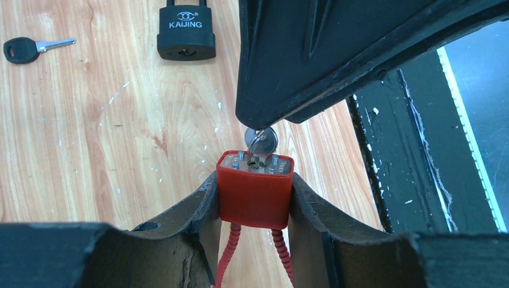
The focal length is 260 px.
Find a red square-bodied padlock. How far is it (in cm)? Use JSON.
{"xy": [255, 180], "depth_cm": 10.7}
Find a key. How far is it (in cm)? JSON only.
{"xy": [23, 49], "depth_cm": 25.5}
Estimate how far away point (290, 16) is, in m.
0.074
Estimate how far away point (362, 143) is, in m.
0.284
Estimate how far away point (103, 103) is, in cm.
26.1
